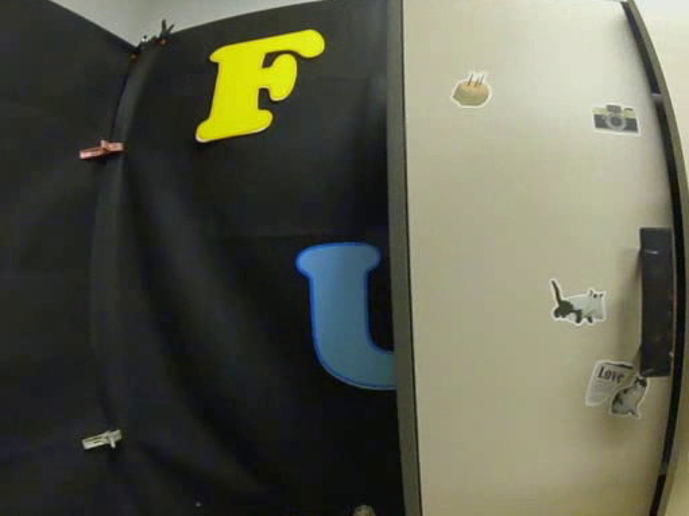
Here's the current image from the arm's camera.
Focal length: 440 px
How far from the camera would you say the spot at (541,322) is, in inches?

13.6 inches

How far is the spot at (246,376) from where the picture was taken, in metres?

0.827 metres

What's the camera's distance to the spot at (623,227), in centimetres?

32.6 centimetres

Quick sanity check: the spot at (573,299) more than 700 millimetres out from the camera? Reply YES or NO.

NO

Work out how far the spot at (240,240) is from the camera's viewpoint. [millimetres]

847 millimetres

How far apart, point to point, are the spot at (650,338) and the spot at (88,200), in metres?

1.036 metres

